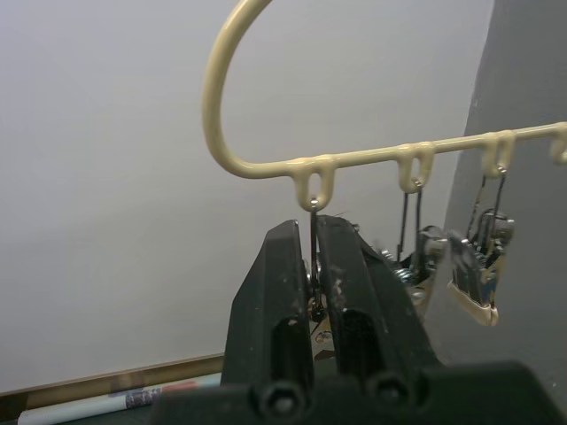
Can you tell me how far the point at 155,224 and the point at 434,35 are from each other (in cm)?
67.1

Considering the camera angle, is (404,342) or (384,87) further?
(384,87)

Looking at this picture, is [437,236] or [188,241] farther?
[188,241]

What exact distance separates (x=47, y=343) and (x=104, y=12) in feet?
2.238

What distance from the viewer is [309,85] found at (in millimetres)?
674

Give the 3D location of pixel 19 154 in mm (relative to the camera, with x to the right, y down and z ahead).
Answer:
(-449, -98, 590)

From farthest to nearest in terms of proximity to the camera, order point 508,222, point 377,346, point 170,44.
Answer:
point 170,44
point 508,222
point 377,346

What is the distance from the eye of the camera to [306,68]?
0.661 meters

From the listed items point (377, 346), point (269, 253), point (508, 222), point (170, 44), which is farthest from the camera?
point (170, 44)

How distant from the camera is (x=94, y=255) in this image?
0.705 m

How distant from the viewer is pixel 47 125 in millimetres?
591

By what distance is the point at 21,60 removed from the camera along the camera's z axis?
1.767 ft

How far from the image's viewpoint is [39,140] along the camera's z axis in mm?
597

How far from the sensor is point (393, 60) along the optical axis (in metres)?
0.698

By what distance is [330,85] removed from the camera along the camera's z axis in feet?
2.246

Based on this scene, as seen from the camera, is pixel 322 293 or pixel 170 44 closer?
pixel 322 293

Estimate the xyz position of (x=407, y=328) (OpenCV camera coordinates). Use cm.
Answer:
(2.3, 2.2, 6.5)

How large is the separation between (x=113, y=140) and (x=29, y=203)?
192 mm

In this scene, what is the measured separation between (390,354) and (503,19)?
2.759 ft

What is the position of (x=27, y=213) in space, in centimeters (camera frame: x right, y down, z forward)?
(-47.0, 0.3, 63.7)

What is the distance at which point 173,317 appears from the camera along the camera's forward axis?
81.1 centimetres

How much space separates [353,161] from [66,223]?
27.71 inches

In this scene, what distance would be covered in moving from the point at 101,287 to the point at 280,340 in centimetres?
79.0
